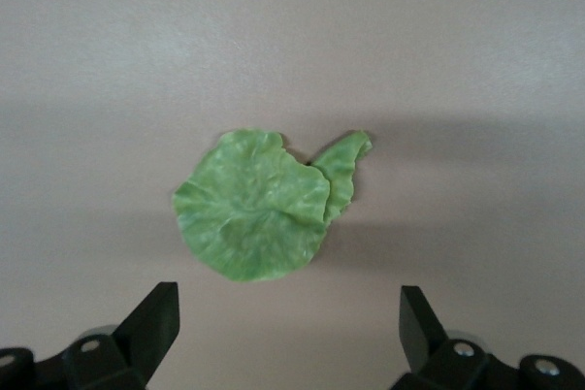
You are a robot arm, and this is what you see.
pre-approach fingertip alignment for the lettuce at (257, 221) (cm): left: 3.0 / up: 1.0
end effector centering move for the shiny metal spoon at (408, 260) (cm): Not in the image
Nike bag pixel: Not in view
